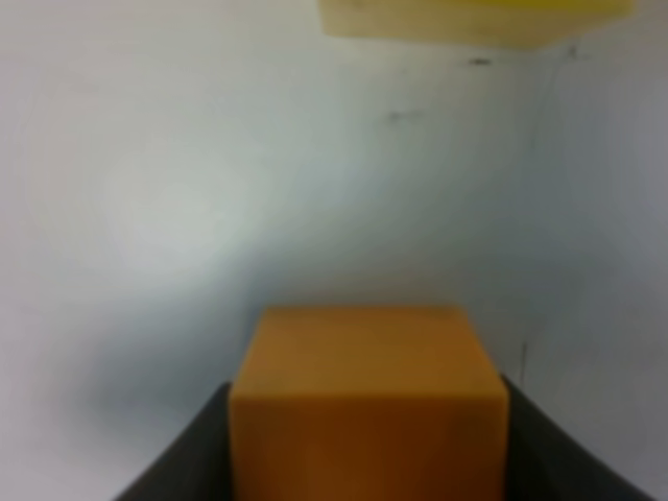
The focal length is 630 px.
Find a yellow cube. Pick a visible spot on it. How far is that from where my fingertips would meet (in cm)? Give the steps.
Where the fingertips would meet: at (349, 409), depth ≈ 12.0 cm
Yellow cube: at (470, 19), depth ≈ 12.0 cm
Ahead = object depth - fingertip depth = 12.0 - 12.0 = 0.0 cm
Right of the fingertips ≈ 2.3 cm
Down from the fingertips ≈ -7.3 cm
Straight-line distance = sqrt(ahead^2 + right^2 + down^2) = sqrt(0.0^2 + 2.3^2 + (-7.3)^2) = 7.7 cm
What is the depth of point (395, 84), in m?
0.123
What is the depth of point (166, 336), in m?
0.133
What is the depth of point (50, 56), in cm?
12.1
